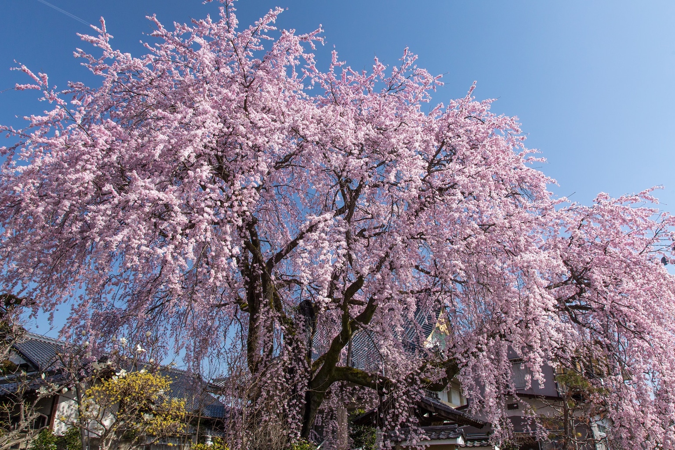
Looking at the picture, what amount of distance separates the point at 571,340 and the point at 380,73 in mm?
6088

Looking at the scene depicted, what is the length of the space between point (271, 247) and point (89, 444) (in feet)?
15.2

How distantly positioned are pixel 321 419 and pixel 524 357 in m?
4.65

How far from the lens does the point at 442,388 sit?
7895 mm

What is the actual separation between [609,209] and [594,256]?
1.09 m

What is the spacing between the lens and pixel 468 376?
23.0 feet

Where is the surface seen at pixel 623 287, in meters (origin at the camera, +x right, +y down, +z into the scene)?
(4.87, 1.06, 6.84)

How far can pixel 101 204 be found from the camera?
5.46 metres

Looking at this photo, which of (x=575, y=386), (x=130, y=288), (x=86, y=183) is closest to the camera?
(x=86, y=183)

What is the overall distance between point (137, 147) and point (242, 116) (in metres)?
1.59

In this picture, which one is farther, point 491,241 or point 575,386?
point 575,386

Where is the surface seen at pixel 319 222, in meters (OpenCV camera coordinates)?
(-0.28, -0.04, 6.10)

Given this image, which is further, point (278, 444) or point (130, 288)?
point (130, 288)

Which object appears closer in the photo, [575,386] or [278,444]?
[278,444]

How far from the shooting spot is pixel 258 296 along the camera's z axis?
751 centimetres

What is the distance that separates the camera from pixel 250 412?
6551 mm

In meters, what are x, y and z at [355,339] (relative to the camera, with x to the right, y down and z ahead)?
(0.69, 4.35, 15.27)

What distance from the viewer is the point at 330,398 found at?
8.98 meters

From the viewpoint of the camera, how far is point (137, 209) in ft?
17.1

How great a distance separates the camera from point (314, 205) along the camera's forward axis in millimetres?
7730

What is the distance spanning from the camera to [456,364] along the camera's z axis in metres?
7.68

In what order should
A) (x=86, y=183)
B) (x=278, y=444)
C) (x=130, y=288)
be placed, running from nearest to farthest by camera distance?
(x=86, y=183) < (x=278, y=444) < (x=130, y=288)

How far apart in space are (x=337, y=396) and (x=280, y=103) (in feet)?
20.8
